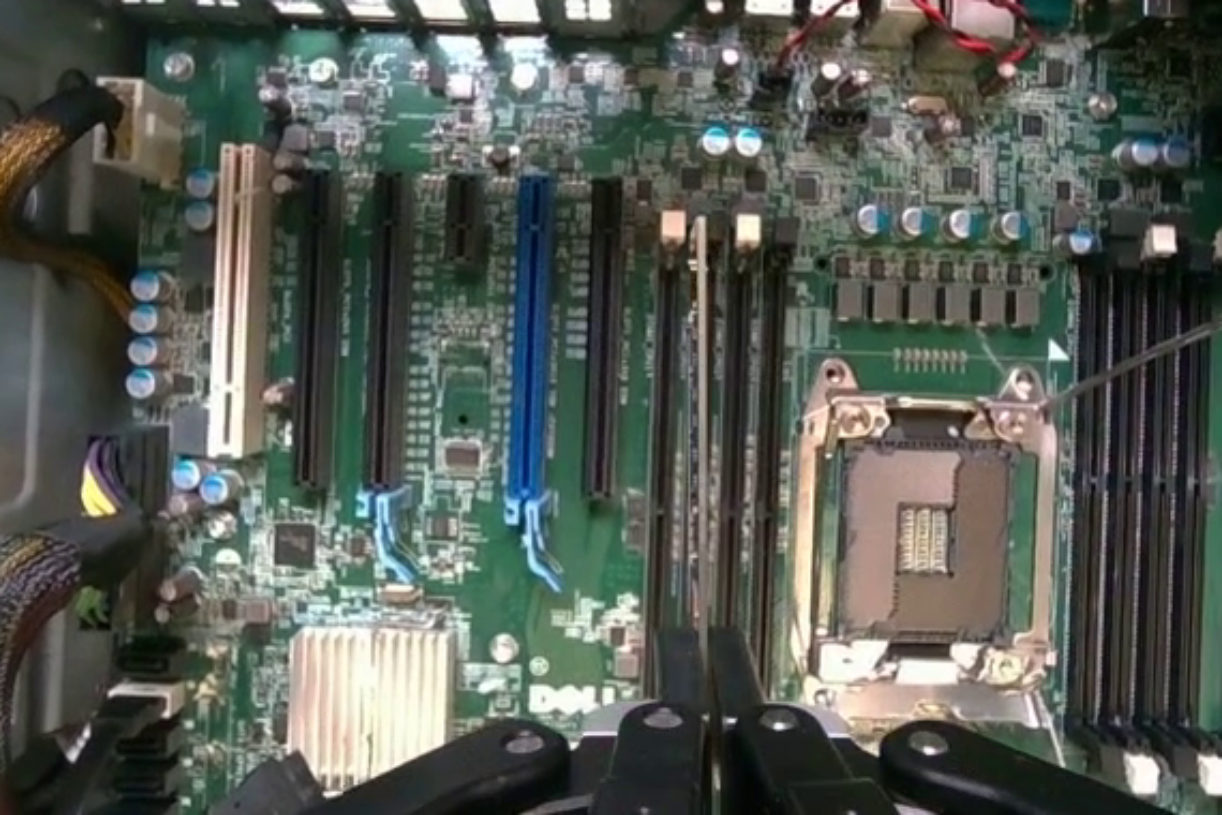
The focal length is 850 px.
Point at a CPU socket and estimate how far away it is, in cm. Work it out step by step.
Position in the image: (925, 539)
Edges: (789, 542), (1053, 551)
Span in the image = sqrt((1053 - 789)^2 + (551 - 542)^2) = 264 px
Real span ≈ 7.8 cm
Depth = focal length * real span / span in the image = 850 * 7.8 / 264 = 25.1 cm
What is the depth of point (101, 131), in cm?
21.8
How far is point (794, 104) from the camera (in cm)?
24.8
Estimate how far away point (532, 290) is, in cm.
23.9
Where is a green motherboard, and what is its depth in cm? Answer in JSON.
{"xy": [485, 86], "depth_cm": 24.7}
